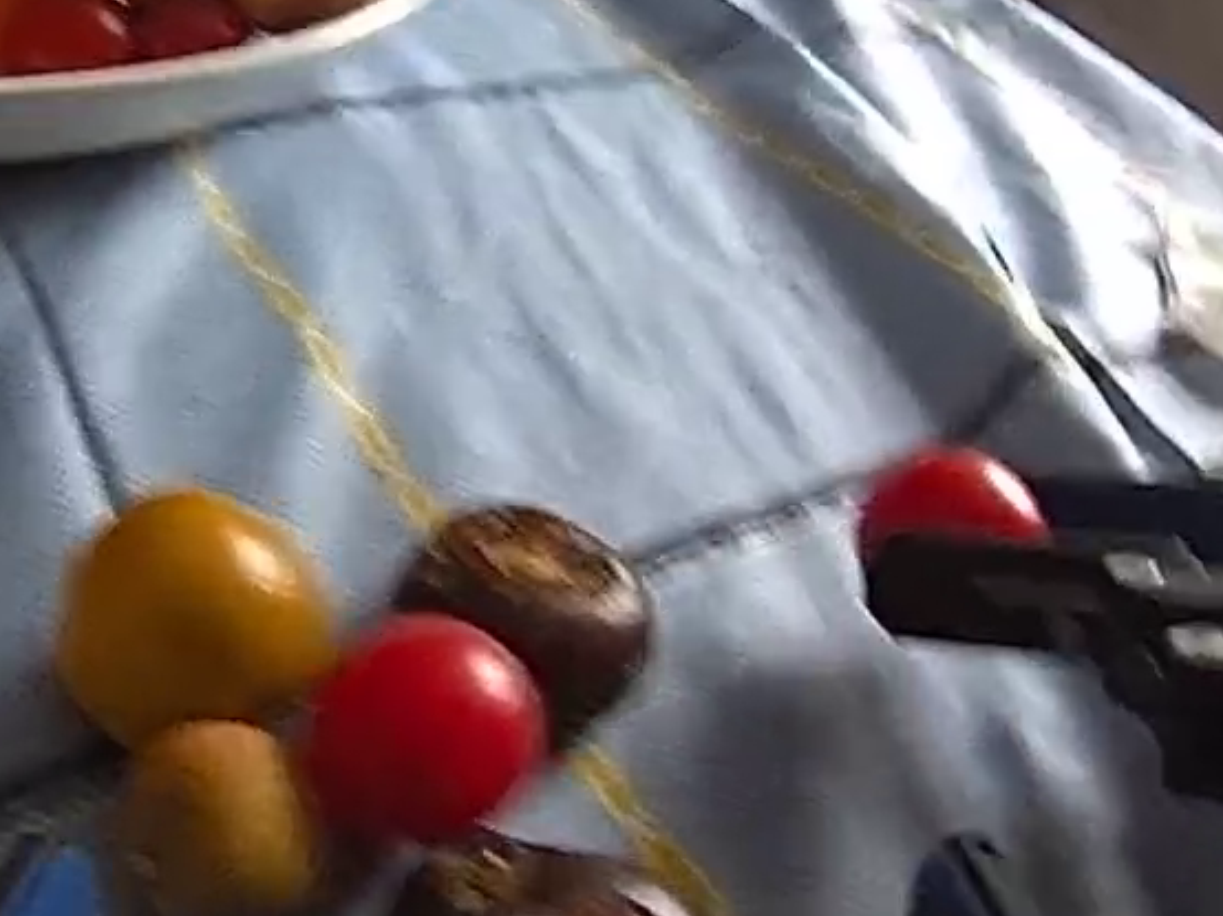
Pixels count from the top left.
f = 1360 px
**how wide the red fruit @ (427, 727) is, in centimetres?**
Around 3.1 cm, I'd say.

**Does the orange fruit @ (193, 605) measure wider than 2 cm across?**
yes

